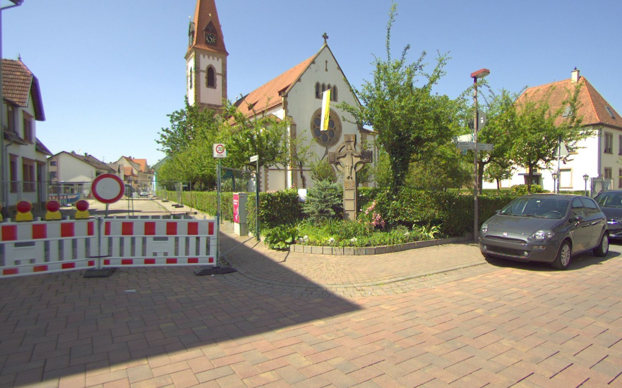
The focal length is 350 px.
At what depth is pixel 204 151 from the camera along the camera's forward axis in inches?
710

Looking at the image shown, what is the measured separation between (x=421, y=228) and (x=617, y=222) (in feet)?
19.1

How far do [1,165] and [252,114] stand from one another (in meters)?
15.4

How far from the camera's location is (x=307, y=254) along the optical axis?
8.29 meters

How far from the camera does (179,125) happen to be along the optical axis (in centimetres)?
4138

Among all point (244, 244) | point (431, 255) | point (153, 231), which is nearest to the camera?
point (153, 231)

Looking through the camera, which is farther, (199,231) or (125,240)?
(125,240)

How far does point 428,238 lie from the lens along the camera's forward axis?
938 cm

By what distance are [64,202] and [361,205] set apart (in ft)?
109

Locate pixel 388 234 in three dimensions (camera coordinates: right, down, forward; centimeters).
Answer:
(199, 102, 898)

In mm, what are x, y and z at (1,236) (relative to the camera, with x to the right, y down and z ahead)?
(-5241, 694, 5983)

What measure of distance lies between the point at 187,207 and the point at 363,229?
18848 mm

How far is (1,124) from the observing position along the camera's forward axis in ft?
66.3

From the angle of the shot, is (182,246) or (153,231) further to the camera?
(182,246)

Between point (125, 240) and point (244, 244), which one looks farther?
point (125, 240)

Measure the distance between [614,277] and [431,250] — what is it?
11.2ft

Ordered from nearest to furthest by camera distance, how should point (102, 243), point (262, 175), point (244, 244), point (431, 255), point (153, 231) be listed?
point (153, 231), point (431, 255), point (244, 244), point (102, 243), point (262, 175)

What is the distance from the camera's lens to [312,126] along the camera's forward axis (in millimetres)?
43978

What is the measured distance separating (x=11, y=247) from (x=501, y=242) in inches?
493

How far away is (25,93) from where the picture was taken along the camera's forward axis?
22445mm

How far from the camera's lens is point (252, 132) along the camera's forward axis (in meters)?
13.7

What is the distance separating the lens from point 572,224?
7164 millimetres

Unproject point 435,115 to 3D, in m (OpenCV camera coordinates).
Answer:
(3.26, -1.99, 9.08)
